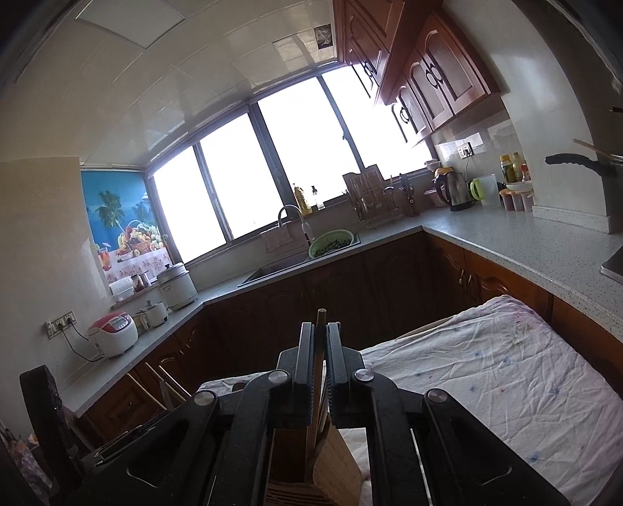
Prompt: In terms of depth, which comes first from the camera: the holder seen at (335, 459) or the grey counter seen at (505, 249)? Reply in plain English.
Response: Of the holder seen at (335, 459) and the grey counter seen at (505, 249), the one in front from the camera's view is the holder.

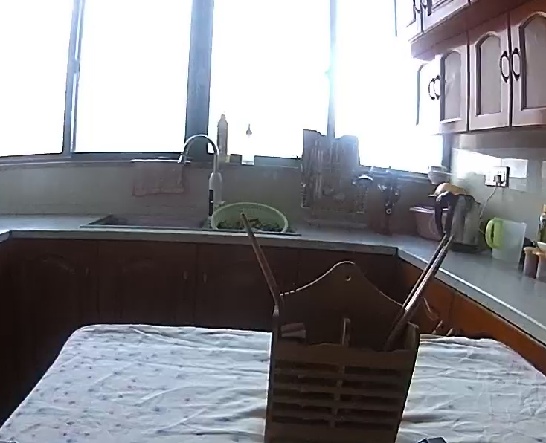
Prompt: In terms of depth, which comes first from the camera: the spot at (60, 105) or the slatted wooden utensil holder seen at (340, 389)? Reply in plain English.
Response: Of the spot at (60, 105) and the slatted wooden utensil holder seen at (340, 389), the one in front from the camera's view is the slatted wooden utensil holder seen at (340, 389).

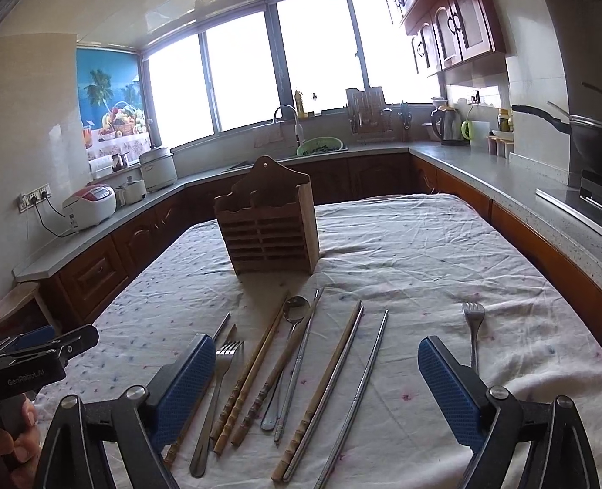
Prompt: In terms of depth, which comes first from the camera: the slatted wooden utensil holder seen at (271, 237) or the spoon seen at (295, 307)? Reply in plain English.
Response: Of the slatted wooden utensil holder seen at (271, 237) and the spoon seen at (295, 307), the one in front from the camera's view is the spoon.

